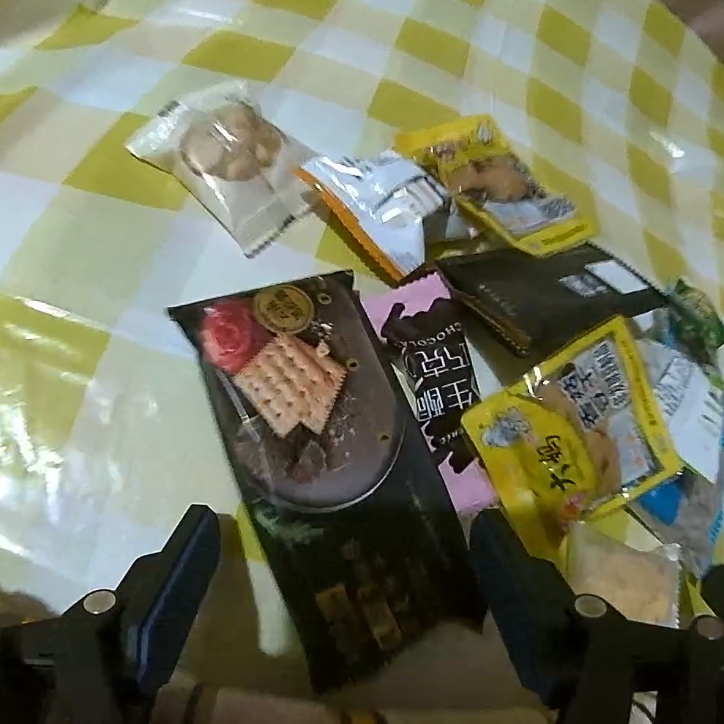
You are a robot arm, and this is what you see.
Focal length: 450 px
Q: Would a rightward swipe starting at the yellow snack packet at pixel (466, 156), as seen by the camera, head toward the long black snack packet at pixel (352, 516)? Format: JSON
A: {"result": "no"}
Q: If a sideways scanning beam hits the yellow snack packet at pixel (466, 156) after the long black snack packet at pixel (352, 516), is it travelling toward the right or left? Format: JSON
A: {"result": "right"}
